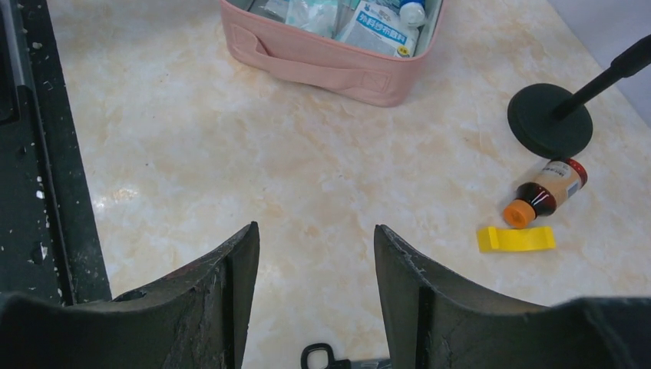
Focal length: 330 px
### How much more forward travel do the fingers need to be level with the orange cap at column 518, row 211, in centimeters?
13.0

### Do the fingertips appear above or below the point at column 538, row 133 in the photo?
below

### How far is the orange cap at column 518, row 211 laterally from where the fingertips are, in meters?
right: 0.214

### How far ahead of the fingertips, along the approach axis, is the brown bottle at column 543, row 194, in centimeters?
14.6

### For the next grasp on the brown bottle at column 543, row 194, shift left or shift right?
right

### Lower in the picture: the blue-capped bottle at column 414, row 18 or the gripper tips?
the gripper tips

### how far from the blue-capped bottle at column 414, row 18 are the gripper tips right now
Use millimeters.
376

